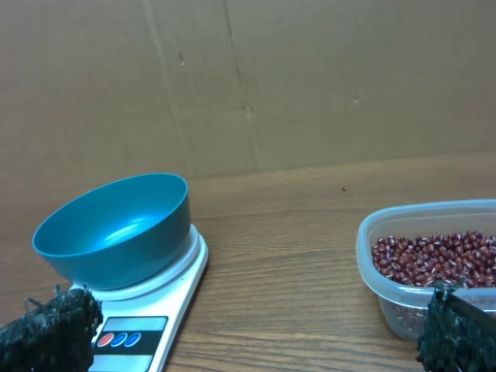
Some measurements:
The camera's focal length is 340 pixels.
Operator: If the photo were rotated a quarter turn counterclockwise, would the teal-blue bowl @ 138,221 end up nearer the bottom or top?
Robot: Bottom.
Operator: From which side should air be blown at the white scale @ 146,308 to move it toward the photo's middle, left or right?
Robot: Left.
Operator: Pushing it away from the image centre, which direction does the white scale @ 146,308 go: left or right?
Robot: Left.
